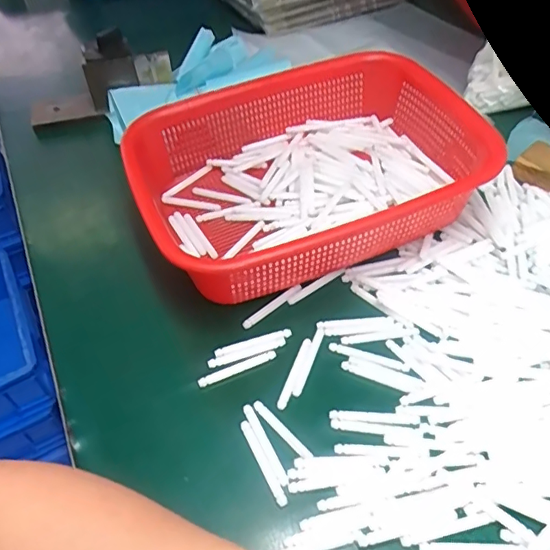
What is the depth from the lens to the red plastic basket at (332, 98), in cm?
45.7
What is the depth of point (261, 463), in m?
0.327
